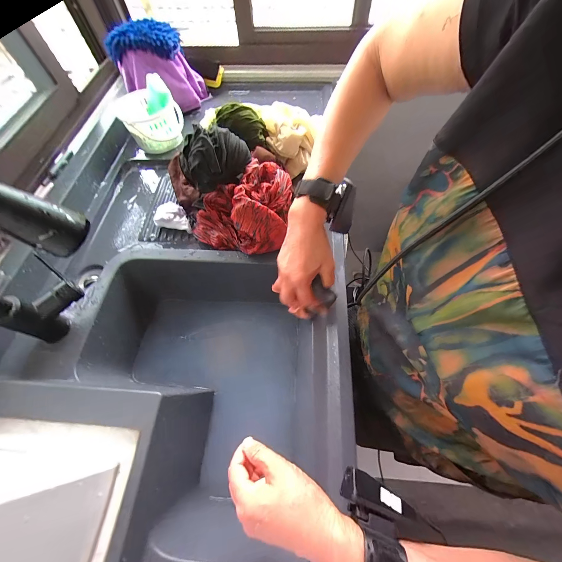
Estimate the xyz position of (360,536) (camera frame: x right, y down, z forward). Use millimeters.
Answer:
(68, 218, 211)

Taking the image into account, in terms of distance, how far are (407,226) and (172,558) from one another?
0.475 meters

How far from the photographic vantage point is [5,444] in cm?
33.1

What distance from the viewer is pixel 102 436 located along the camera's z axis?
332mm

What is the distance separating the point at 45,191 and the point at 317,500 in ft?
2.397

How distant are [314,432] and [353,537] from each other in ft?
1.038

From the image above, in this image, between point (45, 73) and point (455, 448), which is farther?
point (45, 73)

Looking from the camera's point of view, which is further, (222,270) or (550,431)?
(222,270)

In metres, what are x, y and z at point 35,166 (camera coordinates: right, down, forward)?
(-0.536, -0.250, 0.538)

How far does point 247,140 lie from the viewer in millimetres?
522

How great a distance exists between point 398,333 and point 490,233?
0.137 metres

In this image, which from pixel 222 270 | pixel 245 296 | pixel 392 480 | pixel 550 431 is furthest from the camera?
pixel 392 480

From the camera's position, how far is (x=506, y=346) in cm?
16.2

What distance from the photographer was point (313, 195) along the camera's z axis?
32.6 centimetres

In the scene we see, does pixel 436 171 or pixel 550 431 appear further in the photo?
pixel 436 171

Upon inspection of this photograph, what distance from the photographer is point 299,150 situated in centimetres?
56.8

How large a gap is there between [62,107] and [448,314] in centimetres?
86.3

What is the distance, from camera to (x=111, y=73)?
670 millimetres

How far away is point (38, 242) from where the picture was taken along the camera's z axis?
22.1cm

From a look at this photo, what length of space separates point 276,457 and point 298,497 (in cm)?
4.3

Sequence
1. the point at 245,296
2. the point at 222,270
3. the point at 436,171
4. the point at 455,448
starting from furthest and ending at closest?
1. the point at 245,296
2. the point at 222,270
3. the point at 455,448
4. the point at 436,171

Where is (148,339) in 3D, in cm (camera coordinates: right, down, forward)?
(-29.7, 13.0, 55.1)

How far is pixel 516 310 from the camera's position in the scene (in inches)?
6.10
